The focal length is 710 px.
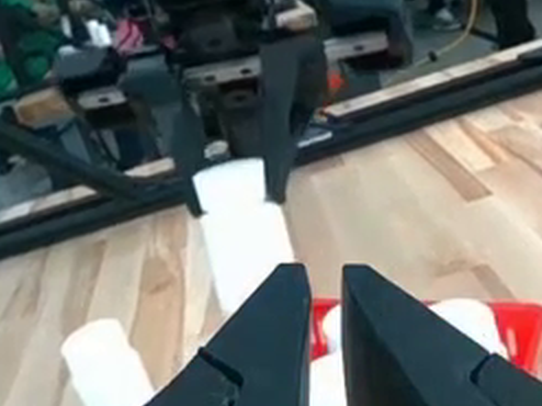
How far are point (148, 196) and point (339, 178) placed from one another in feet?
0.701

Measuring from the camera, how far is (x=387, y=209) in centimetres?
61.8

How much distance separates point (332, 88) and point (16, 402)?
323 mm

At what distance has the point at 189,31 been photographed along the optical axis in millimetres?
364

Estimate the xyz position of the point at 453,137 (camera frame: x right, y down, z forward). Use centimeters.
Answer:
(18.4, -6.7, 72.2)

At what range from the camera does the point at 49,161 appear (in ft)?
2.549

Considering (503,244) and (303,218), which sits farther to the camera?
(303,218)

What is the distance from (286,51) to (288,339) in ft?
0.926

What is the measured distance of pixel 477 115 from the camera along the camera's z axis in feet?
2.503

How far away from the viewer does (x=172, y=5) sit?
1.153 ft

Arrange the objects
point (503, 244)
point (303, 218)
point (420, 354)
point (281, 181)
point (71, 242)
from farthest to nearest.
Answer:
point (71, 242) → point (303, 218) → point (503, 244) → point (281, 181) → point (420, 354)

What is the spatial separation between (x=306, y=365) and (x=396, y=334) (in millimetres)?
12

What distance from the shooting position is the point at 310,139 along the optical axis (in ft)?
2.562

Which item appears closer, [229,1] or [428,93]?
[229,1]

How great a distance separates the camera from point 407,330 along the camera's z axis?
0.083 m

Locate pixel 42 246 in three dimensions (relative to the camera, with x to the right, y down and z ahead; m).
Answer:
(-0.250, 0.047, 0.785)

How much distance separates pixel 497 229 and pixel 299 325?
47.7 cm

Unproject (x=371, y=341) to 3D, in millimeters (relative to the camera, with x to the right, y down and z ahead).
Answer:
(12, 16, 86)

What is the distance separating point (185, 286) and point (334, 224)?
138 mm

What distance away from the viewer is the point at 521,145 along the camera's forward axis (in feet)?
2.147

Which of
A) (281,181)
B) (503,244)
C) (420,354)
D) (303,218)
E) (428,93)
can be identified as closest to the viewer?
(420,354)

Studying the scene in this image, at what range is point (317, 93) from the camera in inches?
14.58

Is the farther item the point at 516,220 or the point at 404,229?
the point at 404,229
